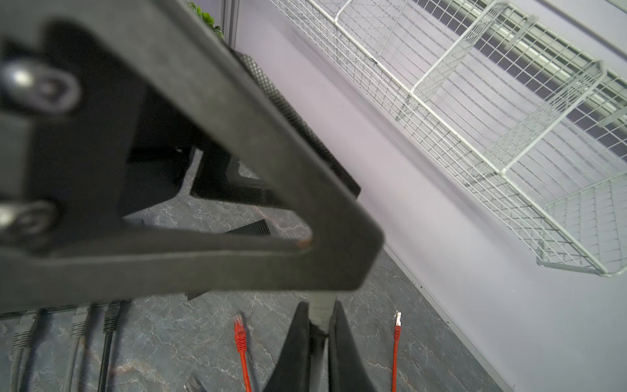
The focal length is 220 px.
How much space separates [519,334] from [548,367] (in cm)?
6.3

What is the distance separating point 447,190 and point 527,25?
9.23 inches

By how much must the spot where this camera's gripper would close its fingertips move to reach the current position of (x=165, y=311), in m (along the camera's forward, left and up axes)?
(0.203, 0.203, -0.105)

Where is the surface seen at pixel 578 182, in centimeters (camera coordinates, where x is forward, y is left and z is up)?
(28.3, -33.7, 0.7)

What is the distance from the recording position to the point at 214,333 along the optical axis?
0.304 m

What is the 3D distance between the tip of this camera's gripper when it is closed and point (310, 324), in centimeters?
1.8

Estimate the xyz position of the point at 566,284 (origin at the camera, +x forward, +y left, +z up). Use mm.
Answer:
(337, -383, -139)

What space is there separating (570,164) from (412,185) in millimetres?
208

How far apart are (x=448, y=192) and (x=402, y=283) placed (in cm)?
20.2

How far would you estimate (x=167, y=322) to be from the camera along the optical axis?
29.2 cm

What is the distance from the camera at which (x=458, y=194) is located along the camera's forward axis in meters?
0.392

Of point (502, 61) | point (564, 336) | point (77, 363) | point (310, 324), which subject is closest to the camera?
point (310, 324)

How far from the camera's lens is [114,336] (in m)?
0.267

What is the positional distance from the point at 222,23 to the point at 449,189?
2.189 feet

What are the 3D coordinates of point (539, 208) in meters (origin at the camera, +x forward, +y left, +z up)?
(0.188, -0.191, -0.017)

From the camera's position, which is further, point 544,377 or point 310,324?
point 544,377

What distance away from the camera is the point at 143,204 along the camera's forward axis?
3.06 inches

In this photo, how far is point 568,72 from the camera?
0.240 meters

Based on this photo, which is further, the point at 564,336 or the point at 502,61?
the point at 564,336

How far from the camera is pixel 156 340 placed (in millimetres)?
278

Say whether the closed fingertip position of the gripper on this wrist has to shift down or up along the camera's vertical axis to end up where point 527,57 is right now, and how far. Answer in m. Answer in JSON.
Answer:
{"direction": "up", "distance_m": 0.194}

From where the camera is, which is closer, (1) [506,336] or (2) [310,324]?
(2) [310,324]

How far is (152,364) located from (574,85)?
571mm

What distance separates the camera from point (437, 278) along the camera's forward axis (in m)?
0.475

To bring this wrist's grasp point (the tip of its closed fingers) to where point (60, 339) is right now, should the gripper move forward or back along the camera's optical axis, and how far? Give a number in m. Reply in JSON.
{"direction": "forward", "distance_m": 0.156}

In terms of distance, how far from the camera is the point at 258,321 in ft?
1.085

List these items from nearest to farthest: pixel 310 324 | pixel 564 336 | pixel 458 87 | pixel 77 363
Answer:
pixel 310 324
pixel 77 363
pixel 458 87
pixel 564 336
